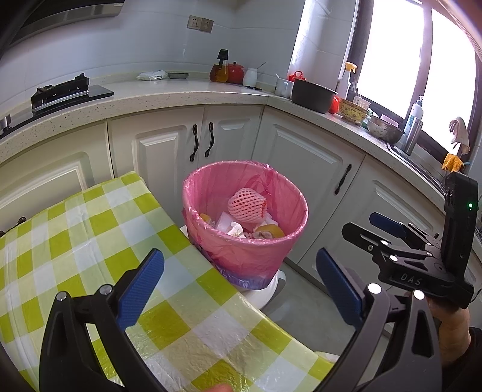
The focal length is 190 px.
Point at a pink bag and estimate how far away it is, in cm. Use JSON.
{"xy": [211, 181], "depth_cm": 41.7}
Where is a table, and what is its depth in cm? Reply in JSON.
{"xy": [90, 229], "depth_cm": 27.0}
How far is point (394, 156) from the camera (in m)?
0.432
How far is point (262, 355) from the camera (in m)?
0.186
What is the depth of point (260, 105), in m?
0.680
